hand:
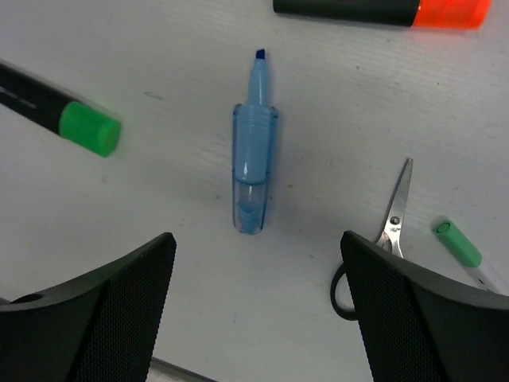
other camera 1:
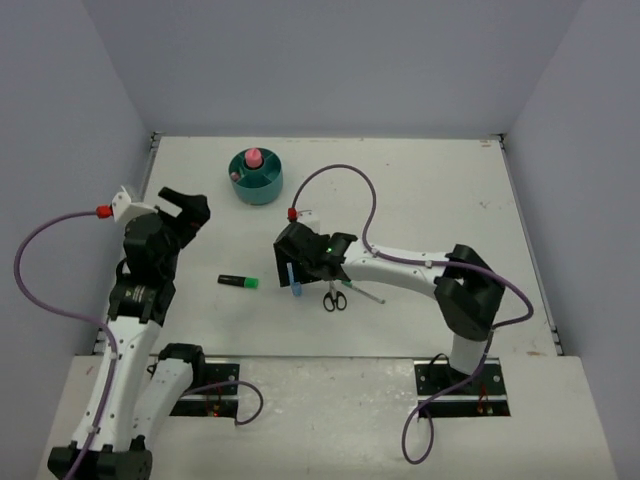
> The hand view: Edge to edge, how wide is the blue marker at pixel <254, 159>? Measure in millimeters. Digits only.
27
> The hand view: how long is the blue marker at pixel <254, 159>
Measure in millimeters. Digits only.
113
